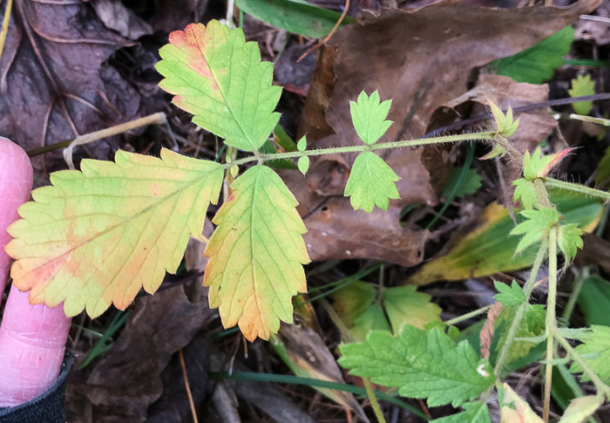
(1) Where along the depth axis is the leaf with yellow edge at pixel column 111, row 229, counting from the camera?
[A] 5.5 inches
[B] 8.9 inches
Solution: [A]
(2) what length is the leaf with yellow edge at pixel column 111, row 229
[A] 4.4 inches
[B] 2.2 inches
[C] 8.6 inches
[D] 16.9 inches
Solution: [B]
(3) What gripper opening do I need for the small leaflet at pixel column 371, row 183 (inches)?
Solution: 0.5 inches.
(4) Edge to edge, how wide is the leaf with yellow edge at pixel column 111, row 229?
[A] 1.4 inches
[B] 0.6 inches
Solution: [A]
